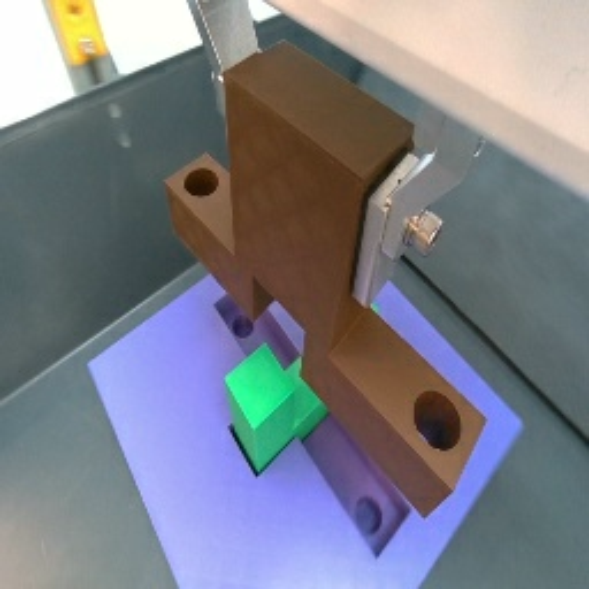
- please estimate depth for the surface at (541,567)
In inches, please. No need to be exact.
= 10
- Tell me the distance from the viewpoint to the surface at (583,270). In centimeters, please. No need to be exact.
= 30
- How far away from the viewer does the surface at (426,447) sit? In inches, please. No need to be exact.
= 5
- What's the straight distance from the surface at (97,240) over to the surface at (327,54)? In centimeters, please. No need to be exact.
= 28
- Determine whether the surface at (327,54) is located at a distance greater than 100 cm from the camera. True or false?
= False.
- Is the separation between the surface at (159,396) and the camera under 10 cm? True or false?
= False.
